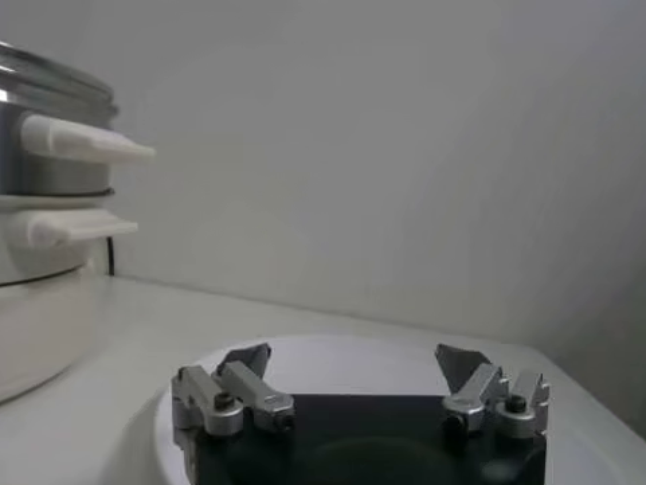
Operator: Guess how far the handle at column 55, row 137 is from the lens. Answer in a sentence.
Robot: The camera's distance to the handle at column 55, row 137 comes out to 10.8 inches.
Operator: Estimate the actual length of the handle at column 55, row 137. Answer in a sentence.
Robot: The physical length of the handle at column 55, row 137 comes to roughly 3.6 inches.
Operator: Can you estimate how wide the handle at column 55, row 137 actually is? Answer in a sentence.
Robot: In reality, the handle at column 55, row 137 is 0.9 inches wide.
